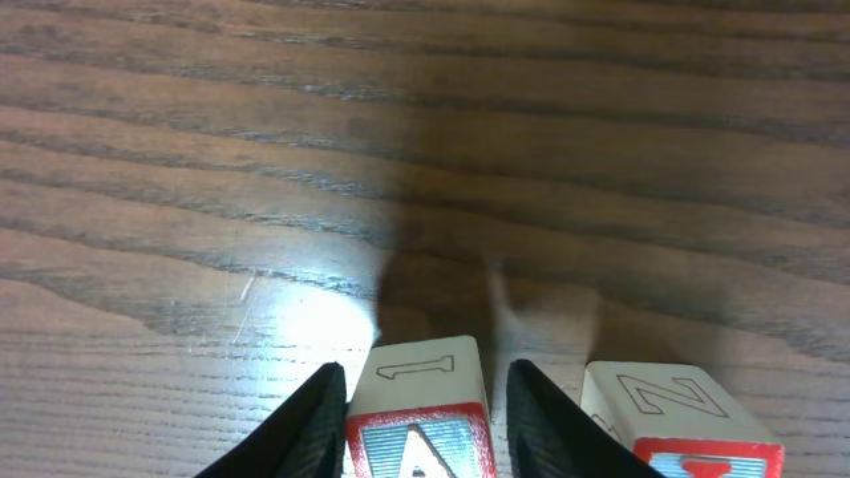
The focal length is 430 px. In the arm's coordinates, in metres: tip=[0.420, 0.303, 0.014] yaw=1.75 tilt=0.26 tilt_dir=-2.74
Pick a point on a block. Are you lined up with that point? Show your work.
Block: pixel (417, 420)
Spot straight below the gripper: (420, 394)
Offset right in the image ~ 0.001 m
Offset up in the image ~ 0.000 m
Image right, in the arm's axes = (cos(yaw), sin(yaw)) = (cos(1.75), sin(1.75)) = (-0.178, 0.984)
Image up, in the arm's axes = (-sin(yaw), cos(yaw)) = (-0.984, -0.178)
Move = offset right * image right + offset up * image up = 0.001 * (-0.178, 0.984) + 0.000 * (-0.984, -0.178) = (0.000, 0.001) m
Target = tip + move = (0.420, 0.303) + (0.000, 0.001) = (0.420, 0.304) m
Length of the move = sqrt(0.000**2 + 0.001**2) = 0.001 m
Lined up (within 0.02 m)? 0.001 < 0.02, so yes
